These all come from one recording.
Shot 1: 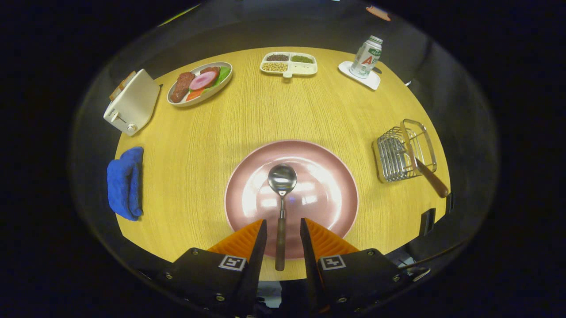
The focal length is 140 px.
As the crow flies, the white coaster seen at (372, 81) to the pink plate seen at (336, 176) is 0.40 meters.
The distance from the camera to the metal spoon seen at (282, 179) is 0.20 meters.
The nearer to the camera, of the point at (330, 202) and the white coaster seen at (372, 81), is the point at (330, 202).
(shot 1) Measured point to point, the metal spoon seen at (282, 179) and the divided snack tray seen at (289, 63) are 0.38 meters apart.
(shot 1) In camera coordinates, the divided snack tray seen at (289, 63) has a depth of 0.32 meters.
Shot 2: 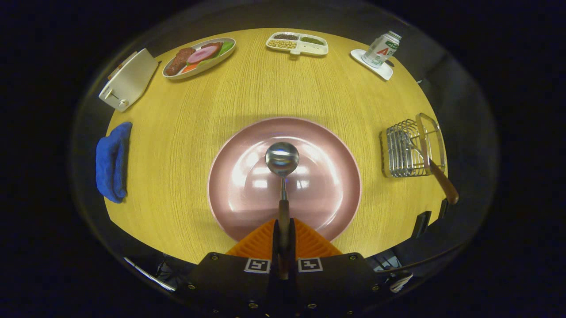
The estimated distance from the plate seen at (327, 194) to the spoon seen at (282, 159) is 0.09 meters.
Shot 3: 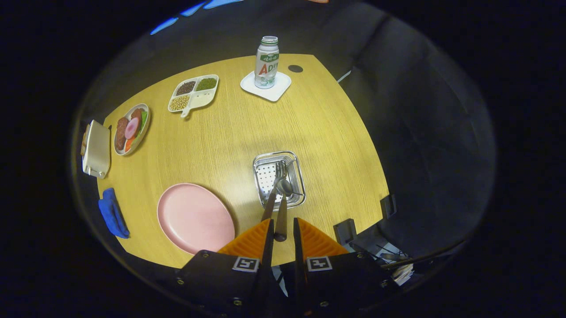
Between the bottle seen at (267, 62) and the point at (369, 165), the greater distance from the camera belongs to the point at (369, 165).
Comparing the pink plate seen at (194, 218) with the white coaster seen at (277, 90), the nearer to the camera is the pink plate.
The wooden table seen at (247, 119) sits 0.35 meters from the camera.
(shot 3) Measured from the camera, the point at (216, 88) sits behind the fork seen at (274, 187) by 0.05 meters.
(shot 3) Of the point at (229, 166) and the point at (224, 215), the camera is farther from the point at (229, 166).
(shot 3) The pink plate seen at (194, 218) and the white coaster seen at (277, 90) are 0.45 meters apart.
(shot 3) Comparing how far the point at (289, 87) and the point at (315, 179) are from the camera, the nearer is the point at (315, 179).
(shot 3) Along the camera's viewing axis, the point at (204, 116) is 0.33 meters out.
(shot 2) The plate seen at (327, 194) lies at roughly 0.19 meters from the camera.
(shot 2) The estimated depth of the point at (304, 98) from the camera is 0.22 meters.
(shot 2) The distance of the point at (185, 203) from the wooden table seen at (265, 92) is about 0.25 meters.
